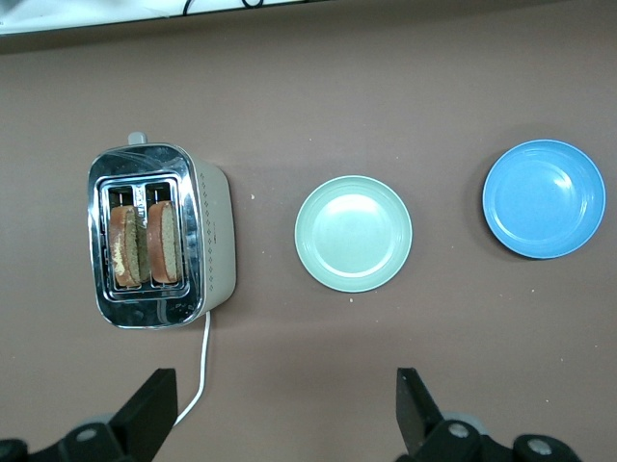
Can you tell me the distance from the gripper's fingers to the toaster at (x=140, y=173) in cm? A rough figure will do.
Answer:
That's about 42 centimetres.
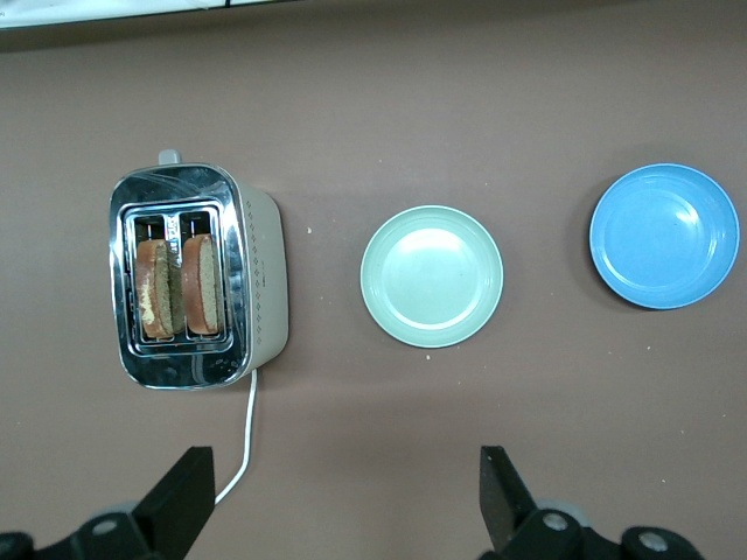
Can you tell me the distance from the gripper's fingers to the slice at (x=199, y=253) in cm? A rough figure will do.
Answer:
That's about 35 centimetres.
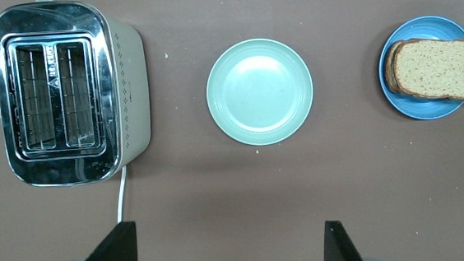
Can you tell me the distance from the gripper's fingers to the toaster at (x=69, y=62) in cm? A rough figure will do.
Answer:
That's about 40 centimetres.
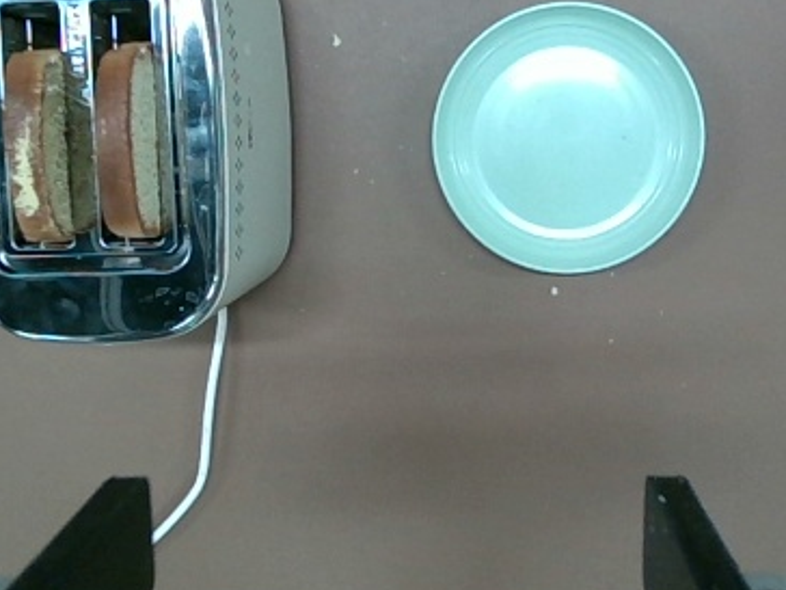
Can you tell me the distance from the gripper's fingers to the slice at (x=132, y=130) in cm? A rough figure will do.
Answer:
That's about 32 centimetres.
